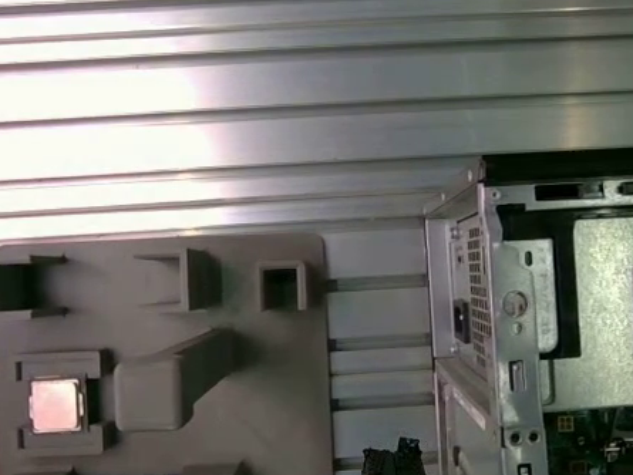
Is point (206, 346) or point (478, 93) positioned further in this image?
point (478, 93)

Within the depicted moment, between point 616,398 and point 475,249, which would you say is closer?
point 616,398

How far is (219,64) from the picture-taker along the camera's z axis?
1.293 feet

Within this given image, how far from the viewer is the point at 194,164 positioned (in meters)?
0.39

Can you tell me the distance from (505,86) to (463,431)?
0.24m

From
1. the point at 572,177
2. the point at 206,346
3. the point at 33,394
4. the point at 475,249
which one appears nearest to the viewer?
the point at 572,177

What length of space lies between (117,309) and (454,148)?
25.0 centimetres

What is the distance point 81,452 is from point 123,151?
0.20m

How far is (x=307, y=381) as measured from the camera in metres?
0.37

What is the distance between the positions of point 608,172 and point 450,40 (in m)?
0.21

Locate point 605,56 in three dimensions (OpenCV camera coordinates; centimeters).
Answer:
(20.2, -12.7, 37.9)

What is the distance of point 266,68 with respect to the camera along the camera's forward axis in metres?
0.39

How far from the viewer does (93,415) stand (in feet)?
1.23

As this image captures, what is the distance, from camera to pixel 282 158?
38.7cm

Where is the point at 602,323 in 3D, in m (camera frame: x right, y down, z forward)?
(0.113, 0.034, 0.213)

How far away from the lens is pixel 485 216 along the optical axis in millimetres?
210

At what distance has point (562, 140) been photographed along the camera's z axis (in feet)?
1.24

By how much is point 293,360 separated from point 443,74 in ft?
0.72

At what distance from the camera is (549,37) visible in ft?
1.25

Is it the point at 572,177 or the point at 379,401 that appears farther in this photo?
the point at 379,401

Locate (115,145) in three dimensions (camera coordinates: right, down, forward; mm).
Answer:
(-136, -62, 395)

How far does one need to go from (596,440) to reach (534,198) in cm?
22.1

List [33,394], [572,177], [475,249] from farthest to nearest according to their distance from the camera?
[33,394] > [475,249] > [572,177]
